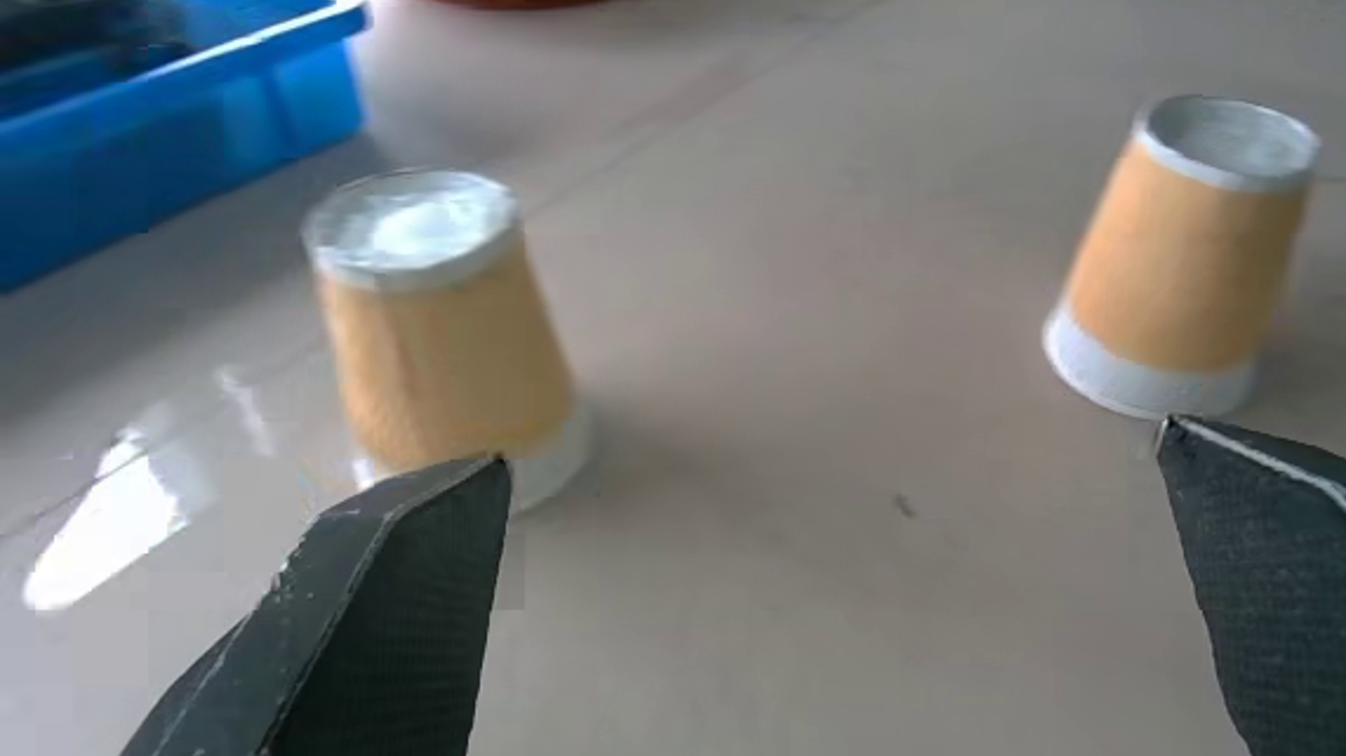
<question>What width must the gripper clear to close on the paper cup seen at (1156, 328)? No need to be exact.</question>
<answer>Just about 6 cm.</answer>
